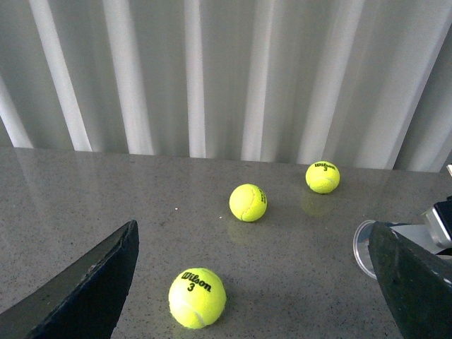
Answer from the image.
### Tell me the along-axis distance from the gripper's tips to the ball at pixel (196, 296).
12.5 cm.

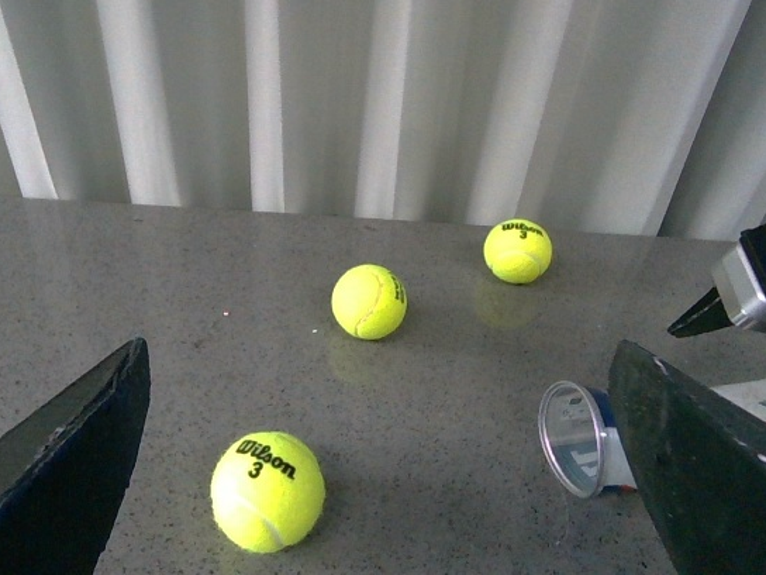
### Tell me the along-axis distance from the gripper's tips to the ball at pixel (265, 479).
13.0 cm.

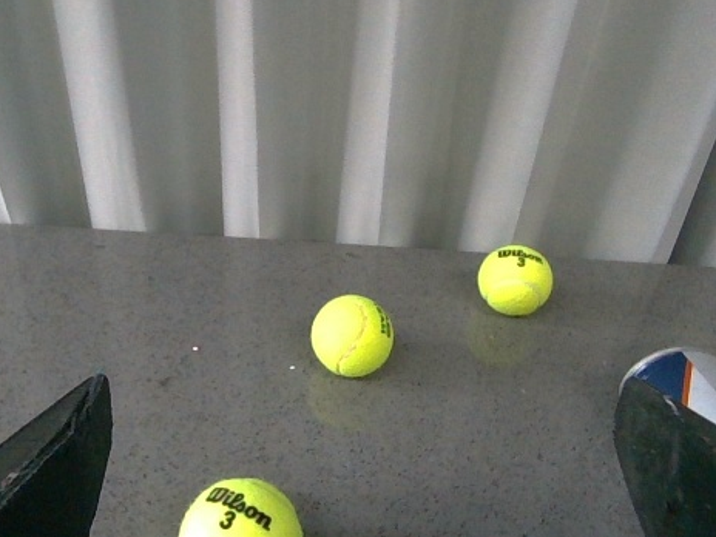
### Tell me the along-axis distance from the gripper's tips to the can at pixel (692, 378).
23.2 cm.

